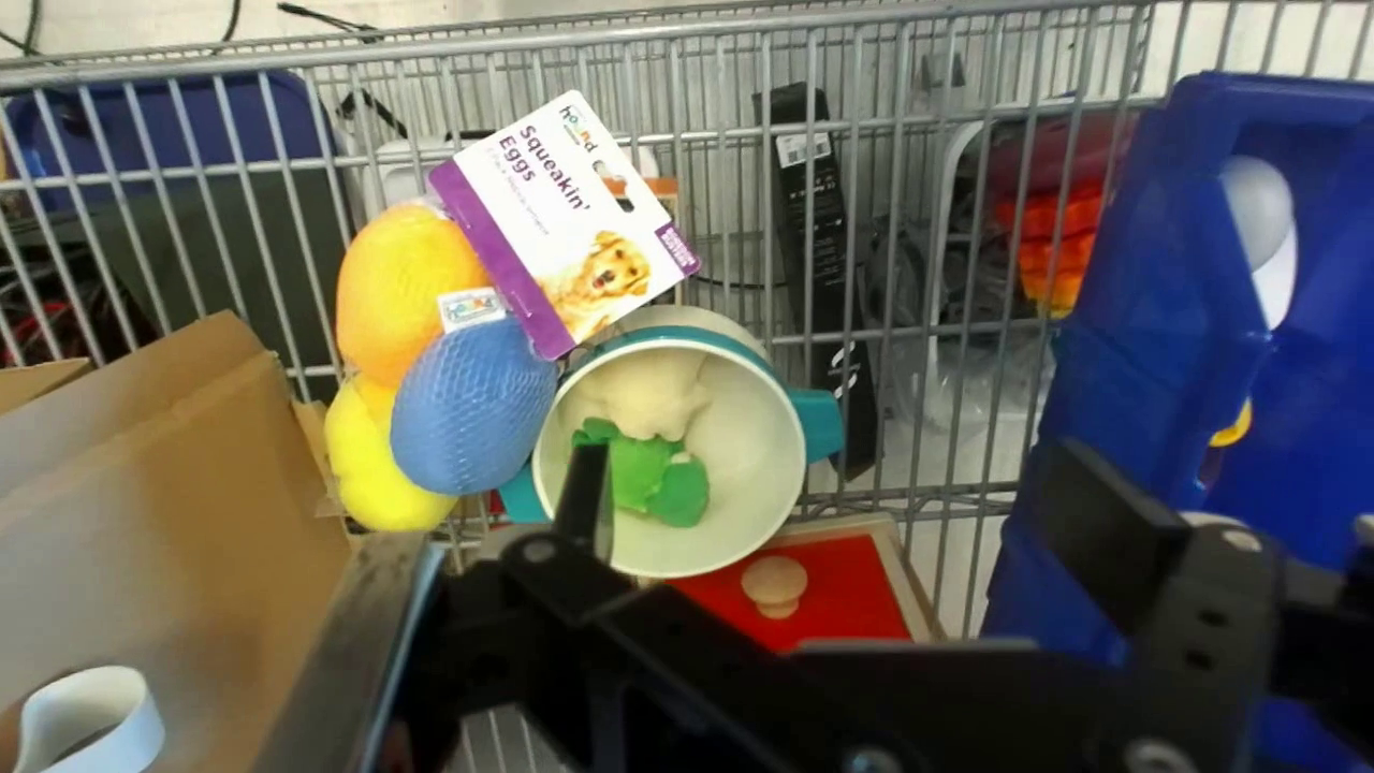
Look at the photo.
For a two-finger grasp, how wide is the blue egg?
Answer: Somewhere near 5.7 cm.
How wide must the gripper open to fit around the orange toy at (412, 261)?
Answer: I'd put it at 7.5 cm.
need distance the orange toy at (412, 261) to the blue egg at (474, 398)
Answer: Somewhere around 6.3 cm.
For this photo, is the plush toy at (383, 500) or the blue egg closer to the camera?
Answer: The blue egg is closer to the camera.
